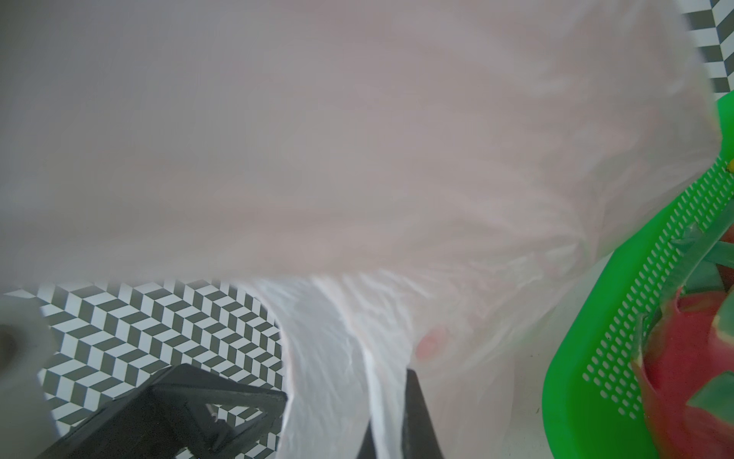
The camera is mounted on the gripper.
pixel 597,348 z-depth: 7.6 in
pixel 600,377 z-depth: 7.4 in
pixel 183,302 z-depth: 21.0 in
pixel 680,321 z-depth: 6.4 in
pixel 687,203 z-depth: 8.4 in
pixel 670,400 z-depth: 6.1 in
